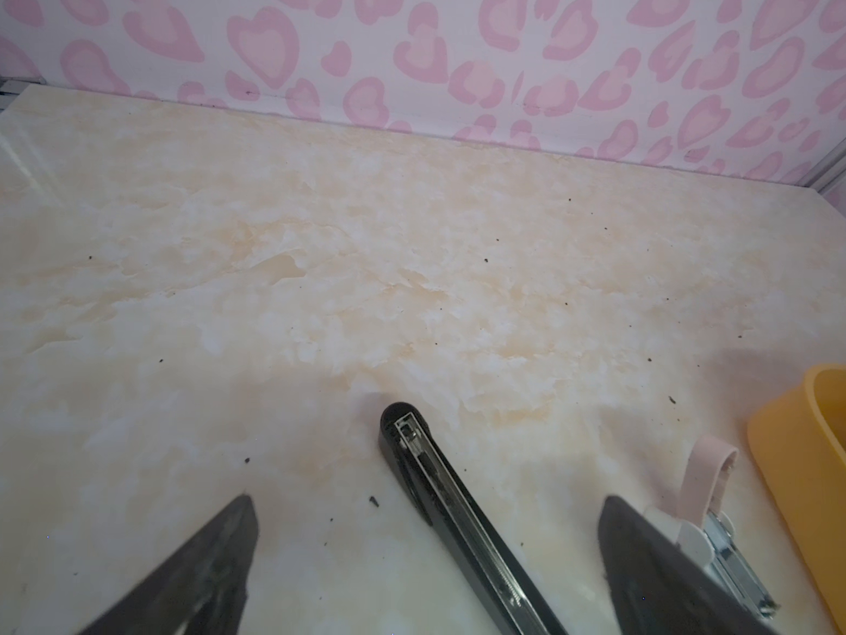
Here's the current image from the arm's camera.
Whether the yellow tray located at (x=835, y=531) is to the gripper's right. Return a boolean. True
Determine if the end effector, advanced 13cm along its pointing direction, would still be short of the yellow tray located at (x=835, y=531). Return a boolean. False
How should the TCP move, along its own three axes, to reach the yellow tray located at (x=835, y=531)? Right 26.8cm; down 13.9cm; forward 8.6cm
